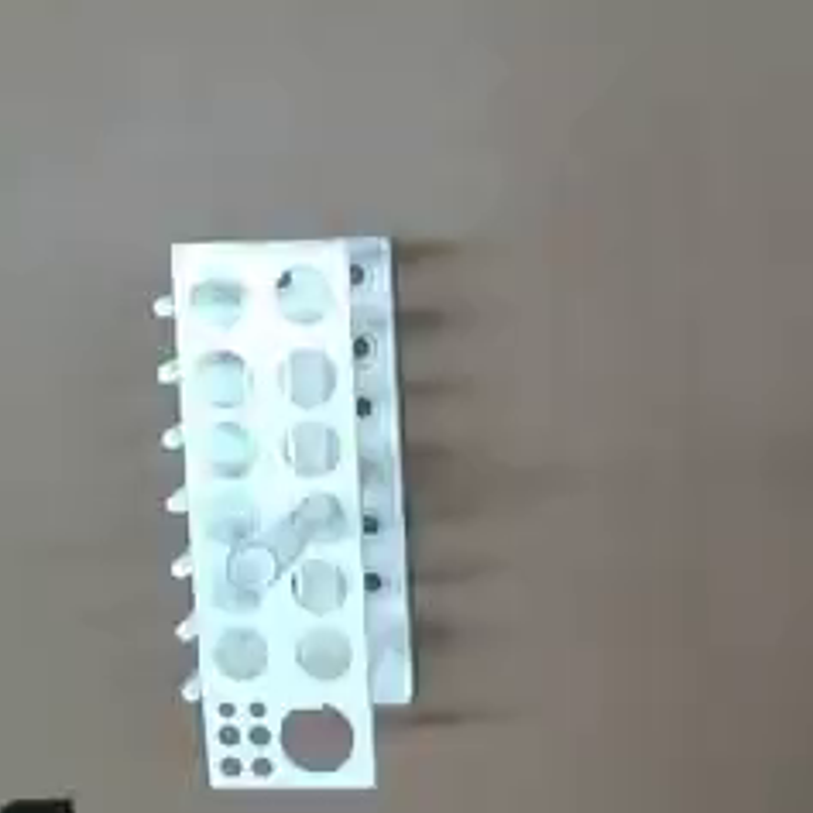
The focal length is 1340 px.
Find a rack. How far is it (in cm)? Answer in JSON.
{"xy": [283, 509], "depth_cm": 53.4}
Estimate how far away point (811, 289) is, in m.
0.60
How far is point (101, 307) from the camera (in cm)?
62.1
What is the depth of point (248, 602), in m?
0.54
